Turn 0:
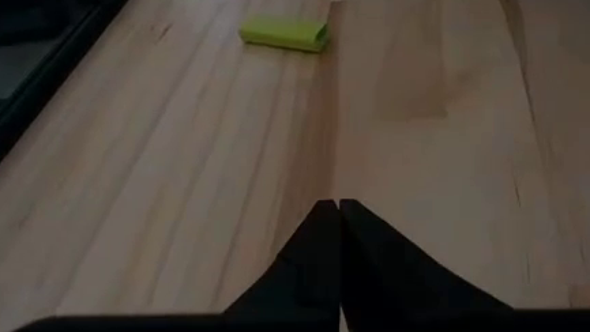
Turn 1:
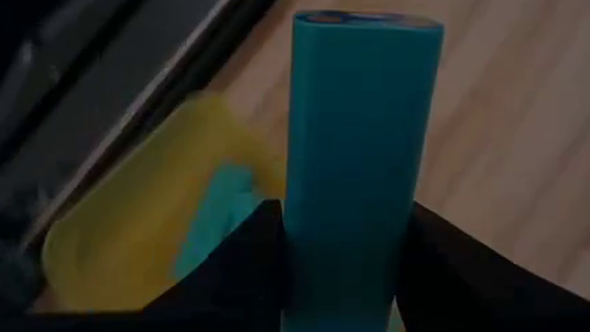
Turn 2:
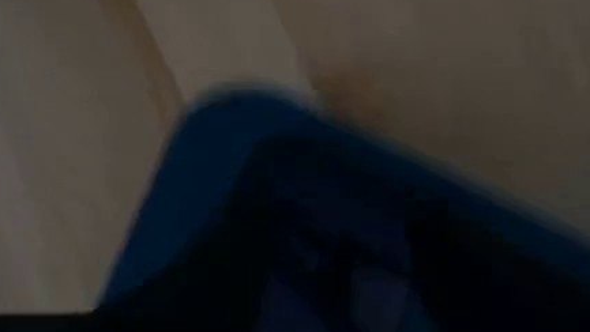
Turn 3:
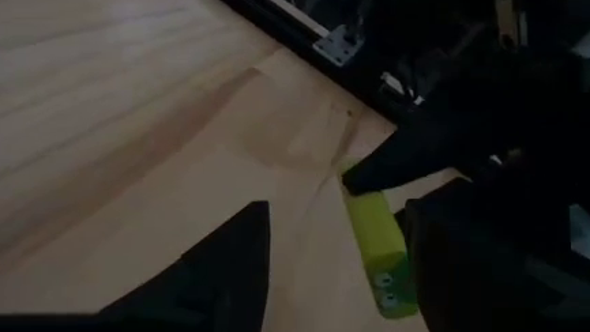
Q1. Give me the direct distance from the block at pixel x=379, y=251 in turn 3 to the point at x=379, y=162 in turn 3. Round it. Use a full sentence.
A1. The distance separating the block at pixel x=379, y=251 in turn 3 and the point at x=379, y=162 in turn 3 is roughly 5 centimeters.

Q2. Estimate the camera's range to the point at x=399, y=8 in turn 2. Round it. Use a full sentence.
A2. Along the camera's viewing axis, the point at x=399, y=8 in turn 2 is 16 centimeters out.

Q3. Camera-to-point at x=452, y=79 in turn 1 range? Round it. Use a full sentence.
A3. Along the camera's viewing axis, the point at x=452, y=79 in turn 1 is 28 centimeters out.

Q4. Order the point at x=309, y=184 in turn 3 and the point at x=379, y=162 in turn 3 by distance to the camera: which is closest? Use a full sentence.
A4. Checking the point at x=309, y=184 in turn 3 against the point at x=379, y=162 in turn 3, the one with less depth is the point at x=379, y=162 in turn 3.

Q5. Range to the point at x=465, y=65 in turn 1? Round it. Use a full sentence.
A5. Relative to the camera, the point at x=465, y=65 in turn 1 sits at a depth of 28 centimeters.

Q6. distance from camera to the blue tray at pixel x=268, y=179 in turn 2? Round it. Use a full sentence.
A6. Measured from the camera, the blue tray at pixel x=268, y=179 in turn 2 is 17 centimeters away.

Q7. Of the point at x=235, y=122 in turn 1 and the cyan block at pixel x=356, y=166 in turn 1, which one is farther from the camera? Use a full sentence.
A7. Checking the cyan block at pixel x=356, y=166 in turn 1 against the point at x=235, y=122 in turn 1, the farther from the camera turns out to be the point at x=235, y=122 in turn 1.

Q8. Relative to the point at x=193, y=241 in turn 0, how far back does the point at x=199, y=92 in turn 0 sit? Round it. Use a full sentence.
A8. Compared with the point at x=193, y=241 in turn 0, the point at x=199, y=92 in turn 0 is farther from the lens by 9 centimeters.

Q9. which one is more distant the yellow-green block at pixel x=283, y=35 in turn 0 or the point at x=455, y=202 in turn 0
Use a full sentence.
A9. Out of the yellow-green block at pixel x=283, y=35 in turn 0 and the point at x=455, y=202 in turn 0, the one further from the camera is the yellow-green block at pixel x=283, y=35 in turn 0.

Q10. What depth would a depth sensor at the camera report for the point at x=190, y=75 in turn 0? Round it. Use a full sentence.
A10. The range from the camera to the point at x=190, y=75 in turn 0 is 36 centimeters.

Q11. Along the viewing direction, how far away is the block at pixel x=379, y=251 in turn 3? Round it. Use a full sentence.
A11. Relative to the camera, the block at pixel x=379, y=251 in turn 3 sits at a depth of 14 centimeters.

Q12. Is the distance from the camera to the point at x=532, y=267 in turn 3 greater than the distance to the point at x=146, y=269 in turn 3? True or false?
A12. False.

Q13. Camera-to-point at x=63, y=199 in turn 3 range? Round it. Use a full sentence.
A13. The camera is separated from the point at x=63, y=199 in turn 3 by 26 centimeters.

